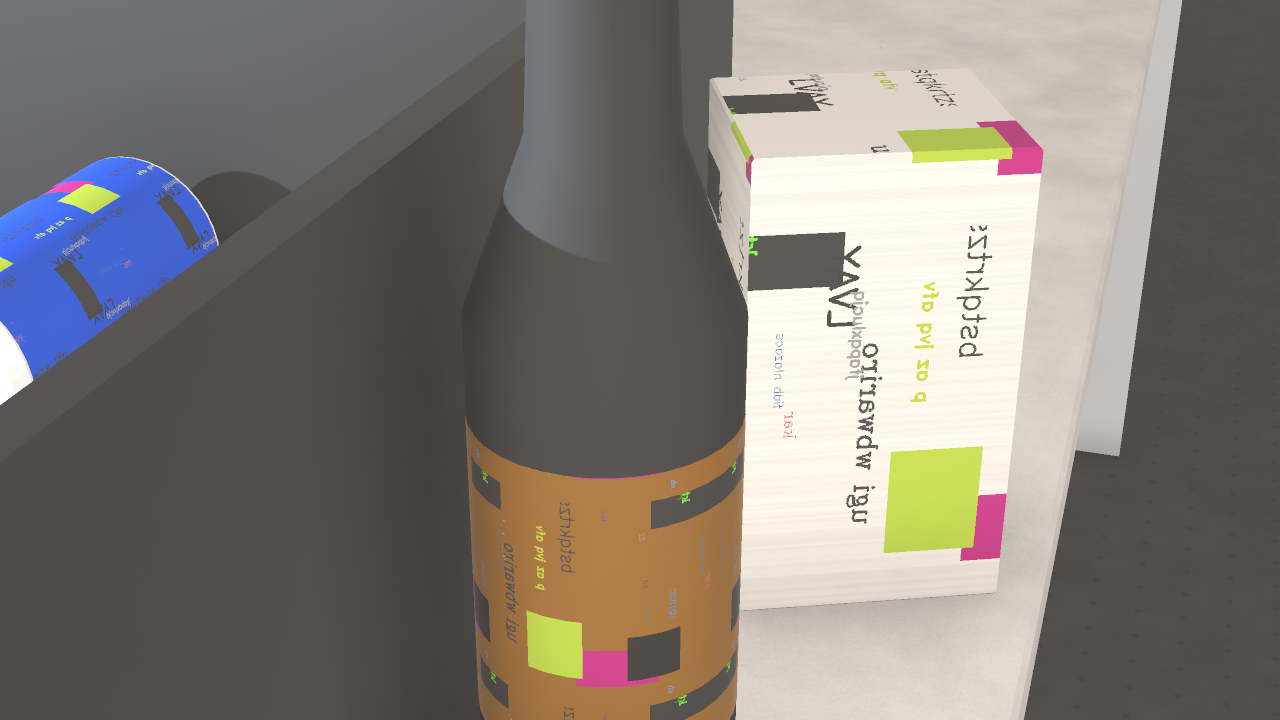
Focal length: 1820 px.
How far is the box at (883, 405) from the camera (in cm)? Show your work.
True size ≈ 15.2 cm
Edge pixels: (871, 72), (891, 600)
Size in the image = √((891 - 871)² + (600 - 72)²) = 528 px
Distance from the camera = focal length × true size / size in the image = 1820 × 15.2 / 528 = 52.4 cm
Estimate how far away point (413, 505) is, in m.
0.408
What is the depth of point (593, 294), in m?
0.352
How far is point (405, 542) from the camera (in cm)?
40.6
